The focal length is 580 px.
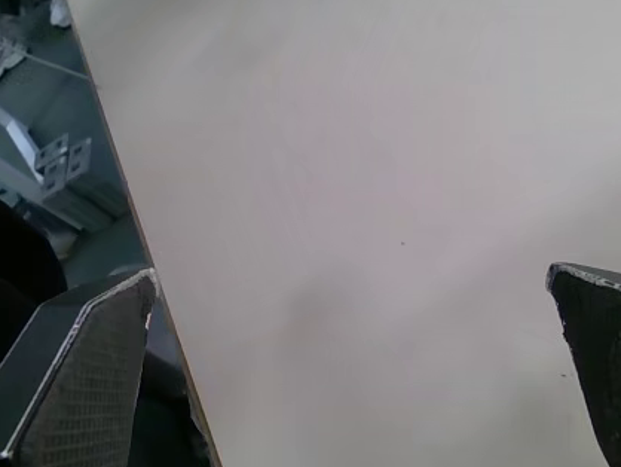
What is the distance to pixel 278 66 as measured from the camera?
220 mm

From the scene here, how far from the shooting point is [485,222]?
14.4 centimetres

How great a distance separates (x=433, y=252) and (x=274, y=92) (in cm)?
9.7

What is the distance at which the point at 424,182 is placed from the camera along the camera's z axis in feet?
0.524

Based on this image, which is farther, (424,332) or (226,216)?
(226,216)

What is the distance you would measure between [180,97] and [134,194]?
0.152 ft

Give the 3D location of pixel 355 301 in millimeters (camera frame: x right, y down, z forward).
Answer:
(12, 18, 152)

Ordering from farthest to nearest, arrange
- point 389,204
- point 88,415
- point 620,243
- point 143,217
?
point 143,217
point 389,204
point 620,243
point 88,415

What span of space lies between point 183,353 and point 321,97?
9.5 centimetres

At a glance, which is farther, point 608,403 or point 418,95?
point 418,95

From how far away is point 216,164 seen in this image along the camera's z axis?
211 mm

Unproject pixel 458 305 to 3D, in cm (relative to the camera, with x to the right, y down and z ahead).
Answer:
(3.5, 1.7, 13.7)

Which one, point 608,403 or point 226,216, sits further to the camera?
point 226,216

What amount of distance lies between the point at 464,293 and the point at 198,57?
0.167 meters

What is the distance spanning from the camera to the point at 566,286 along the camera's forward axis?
0.097 meters

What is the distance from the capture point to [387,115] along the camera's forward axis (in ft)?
0.590

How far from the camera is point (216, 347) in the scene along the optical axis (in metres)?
0.170

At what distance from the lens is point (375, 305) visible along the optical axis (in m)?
0.149

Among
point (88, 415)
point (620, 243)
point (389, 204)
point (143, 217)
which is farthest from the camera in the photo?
point (143, 217)

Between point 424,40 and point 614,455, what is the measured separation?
0.142 meters

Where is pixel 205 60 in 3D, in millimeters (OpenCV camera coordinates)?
(-44, -73, 247)

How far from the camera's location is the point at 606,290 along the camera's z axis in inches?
3.30

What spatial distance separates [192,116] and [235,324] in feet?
0.325
